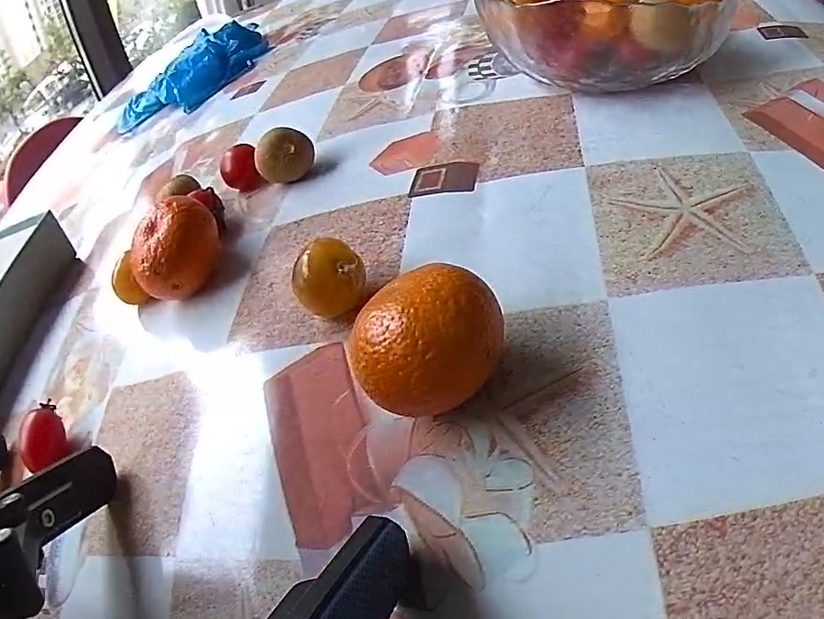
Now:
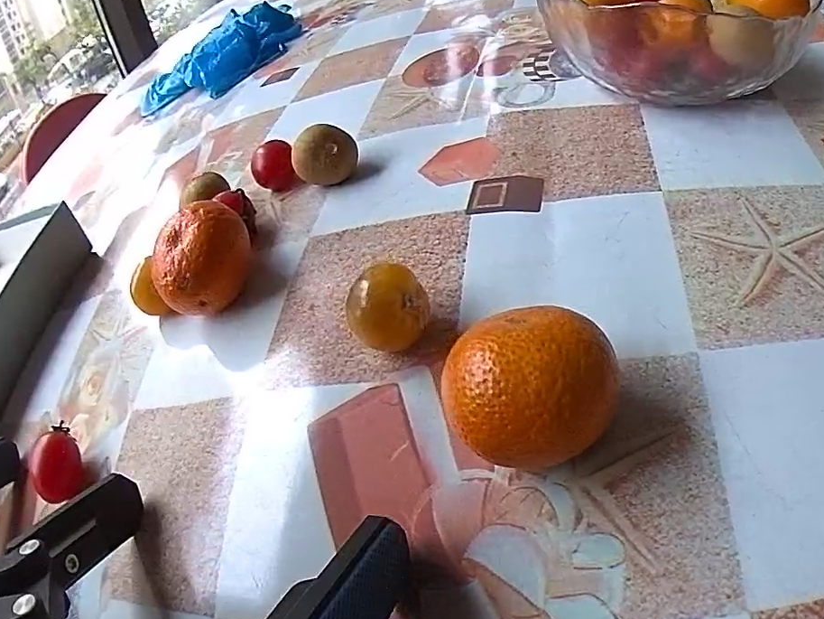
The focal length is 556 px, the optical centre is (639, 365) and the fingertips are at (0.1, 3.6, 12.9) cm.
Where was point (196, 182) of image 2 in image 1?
[170, 184]
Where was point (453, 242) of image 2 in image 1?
[395, 222]
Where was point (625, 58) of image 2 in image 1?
[553, 50]
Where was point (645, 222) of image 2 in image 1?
[567, 193]
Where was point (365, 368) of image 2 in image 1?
[314, 331]
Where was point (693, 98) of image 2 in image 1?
[618, 84]
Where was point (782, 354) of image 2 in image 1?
[687, 298]
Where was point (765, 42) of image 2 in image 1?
[682, 27]
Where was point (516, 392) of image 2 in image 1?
[406, 341]
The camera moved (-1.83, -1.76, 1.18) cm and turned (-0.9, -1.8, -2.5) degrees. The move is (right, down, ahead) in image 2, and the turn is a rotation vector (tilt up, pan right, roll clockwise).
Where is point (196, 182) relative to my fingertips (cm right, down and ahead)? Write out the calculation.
Match in image 1: (170, 184)
Lens distortion: too large to triangulate
Depth ≈ 16.4 cm
Right of the camera ≈ -18.1 cm
Down from the camera ≈ -7.4 cm
From the fingertips = (right, down, depth) − fingertips = (-18.1, -7.4, 16.4) − (0.1, 3.6, 12.9) = (-18.2, -11.0, 3.5) cm
Would the fingertips close on that exact spot? no
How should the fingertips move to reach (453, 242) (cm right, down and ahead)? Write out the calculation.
Match in image 1: (395, 222)
Lens distortion: too large to triangulate
Depth ≈ 16.7 cm
Right of the camera ≈ -5.9 cm
Down from the camera ≈ -3.9 cm
From the fingertips = (right, down, depth) − fingertips = (-5.9, -3.9, 16.7) − (0.1, 3.6, 12.9) = (-6.0, -7.5, 3.8) cm
Would the fingertips close on that exact spot? no
